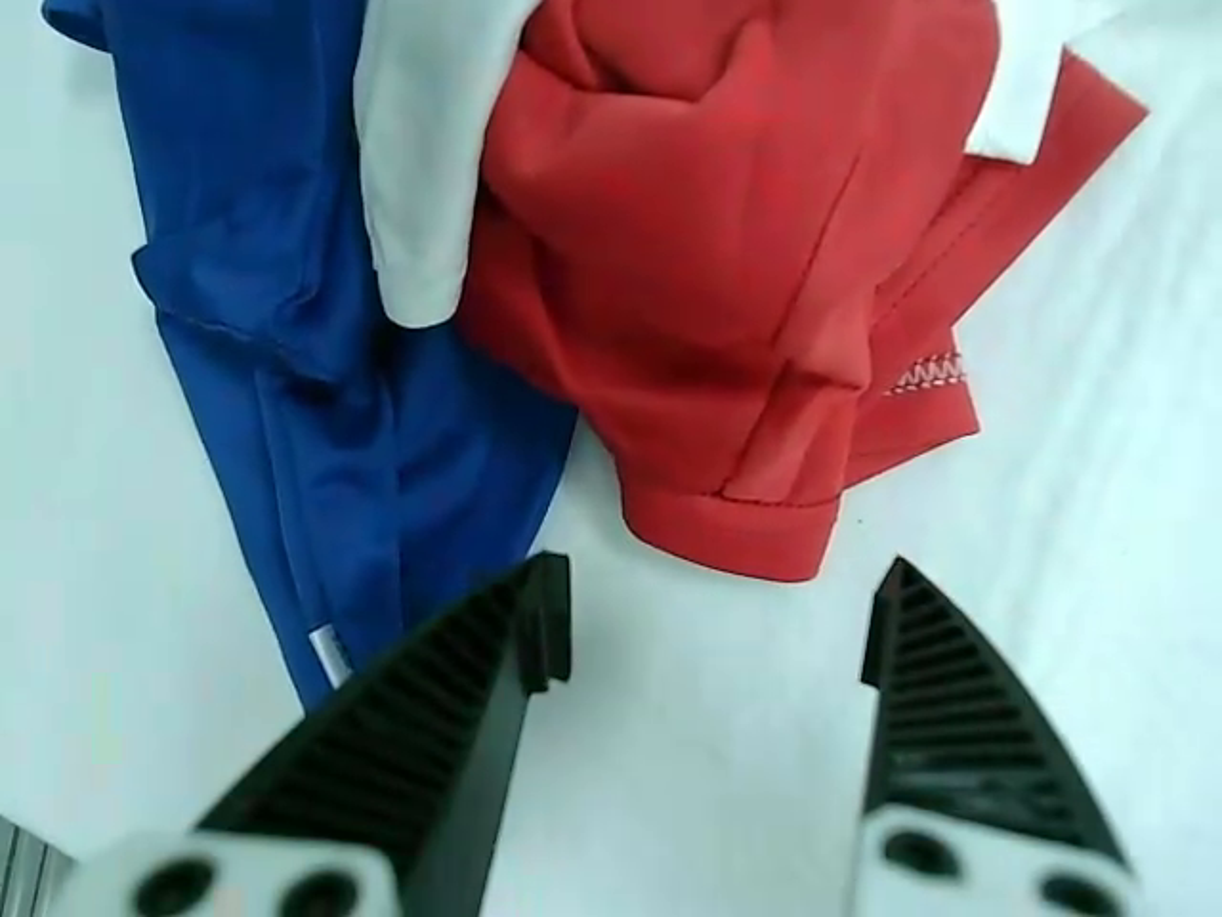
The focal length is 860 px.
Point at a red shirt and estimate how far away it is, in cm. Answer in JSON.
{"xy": [745, 251], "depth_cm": 12.7}
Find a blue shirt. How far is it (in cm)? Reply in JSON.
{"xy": [289, 325], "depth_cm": 19.6}
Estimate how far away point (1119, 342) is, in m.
0.17
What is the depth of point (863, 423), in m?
0.18
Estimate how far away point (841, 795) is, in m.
0.19
